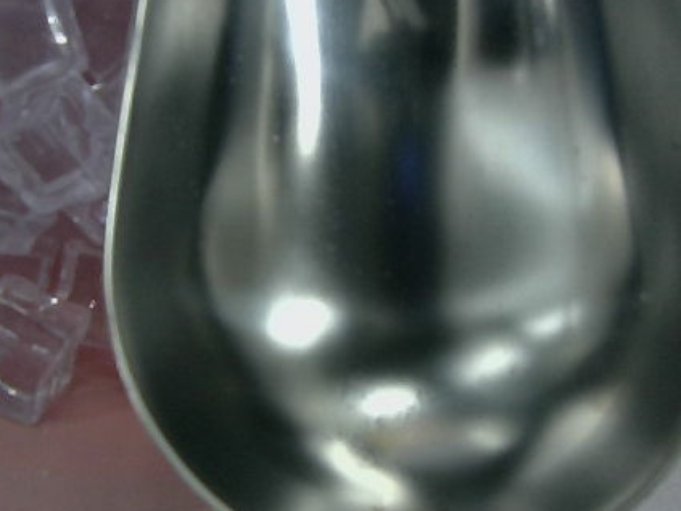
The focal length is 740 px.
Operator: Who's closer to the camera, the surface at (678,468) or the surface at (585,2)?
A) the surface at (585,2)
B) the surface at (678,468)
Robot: A) the surface at (585,2)
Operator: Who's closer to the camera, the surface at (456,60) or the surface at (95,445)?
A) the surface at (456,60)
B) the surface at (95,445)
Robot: A) the surface at (456,60)
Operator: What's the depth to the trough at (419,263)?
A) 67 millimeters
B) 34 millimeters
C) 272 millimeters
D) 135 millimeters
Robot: D) 135 millimeters
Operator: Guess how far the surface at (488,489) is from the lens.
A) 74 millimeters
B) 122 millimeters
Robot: B) 122 millimeters
